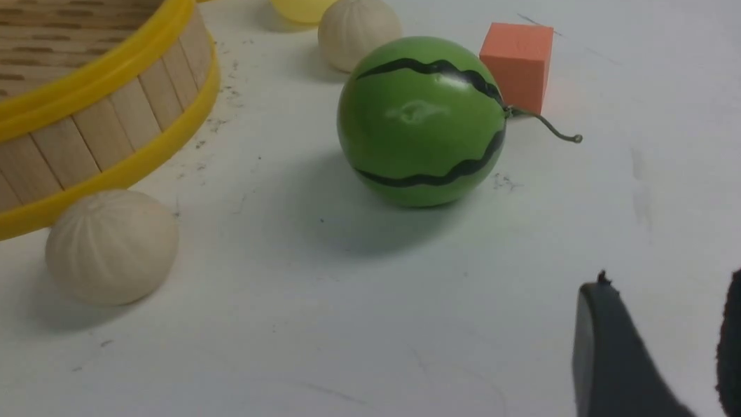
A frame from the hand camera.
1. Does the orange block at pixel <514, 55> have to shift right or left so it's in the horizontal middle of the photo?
left
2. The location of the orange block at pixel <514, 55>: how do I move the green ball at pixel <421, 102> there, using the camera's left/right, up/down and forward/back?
4.7 centimetres to the right, 3.2 centimetres up and 7.0 centimetres forward
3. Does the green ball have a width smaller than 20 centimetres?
yes
